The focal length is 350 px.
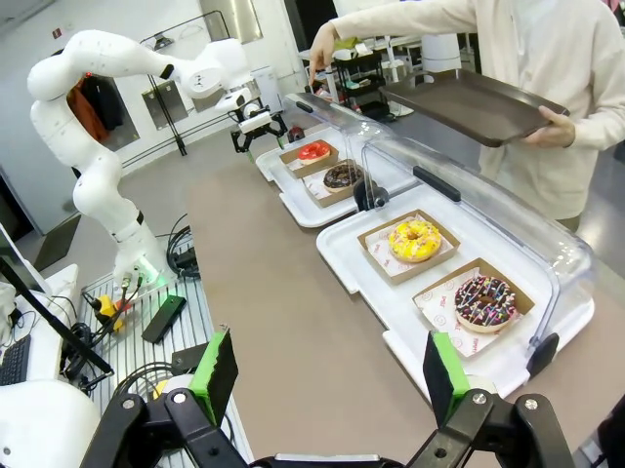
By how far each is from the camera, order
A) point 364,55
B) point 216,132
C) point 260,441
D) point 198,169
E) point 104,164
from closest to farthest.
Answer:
point 260,441
point 104,164
point 364,55
point 198,169
point 216,132

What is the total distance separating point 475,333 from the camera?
46.1 cm

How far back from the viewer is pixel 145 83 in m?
3.56

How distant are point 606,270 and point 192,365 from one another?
1.90m

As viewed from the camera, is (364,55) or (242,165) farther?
(364,55)

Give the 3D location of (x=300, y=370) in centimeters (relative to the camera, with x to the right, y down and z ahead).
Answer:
(-1.9, 19.3, 51.1)

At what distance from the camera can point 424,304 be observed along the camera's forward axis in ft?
1.68

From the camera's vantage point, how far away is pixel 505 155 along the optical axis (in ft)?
2.35

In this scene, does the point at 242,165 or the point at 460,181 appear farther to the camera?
the point at 242,165

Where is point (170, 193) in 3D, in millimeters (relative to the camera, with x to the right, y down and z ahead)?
(-1355, -462, 3171)

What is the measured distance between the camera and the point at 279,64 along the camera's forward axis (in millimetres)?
3945

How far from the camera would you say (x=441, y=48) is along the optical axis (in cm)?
276.4

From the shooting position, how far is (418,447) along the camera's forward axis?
37.7 centimetres

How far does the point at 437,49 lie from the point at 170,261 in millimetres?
3001

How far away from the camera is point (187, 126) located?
406.4 centimetres

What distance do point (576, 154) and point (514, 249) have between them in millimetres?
264

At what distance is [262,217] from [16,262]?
688mm

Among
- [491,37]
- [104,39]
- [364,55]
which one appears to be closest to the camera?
[491,37]

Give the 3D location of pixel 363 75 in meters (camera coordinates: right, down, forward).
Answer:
(0.488, -1.600, 3.128)

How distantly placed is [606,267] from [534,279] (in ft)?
4.80

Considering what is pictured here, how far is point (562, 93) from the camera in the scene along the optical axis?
0.50 metres

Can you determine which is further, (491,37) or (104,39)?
(104,39)

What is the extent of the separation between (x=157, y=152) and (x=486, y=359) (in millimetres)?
4444
